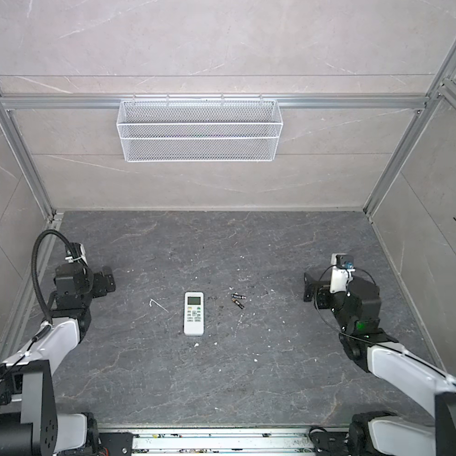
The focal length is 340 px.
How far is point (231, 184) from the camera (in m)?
1.18
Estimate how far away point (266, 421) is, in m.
0.80
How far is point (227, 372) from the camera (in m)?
0.86
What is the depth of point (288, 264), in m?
1.08
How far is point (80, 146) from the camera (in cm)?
105.5
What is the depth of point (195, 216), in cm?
121.7
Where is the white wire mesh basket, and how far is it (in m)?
(171, 136), 0.896 m
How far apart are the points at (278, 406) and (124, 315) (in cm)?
46.8
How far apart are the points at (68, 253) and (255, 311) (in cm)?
54.0
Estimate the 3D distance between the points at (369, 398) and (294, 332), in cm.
23.0
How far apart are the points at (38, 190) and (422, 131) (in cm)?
123.2
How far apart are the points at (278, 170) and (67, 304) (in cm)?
78.9
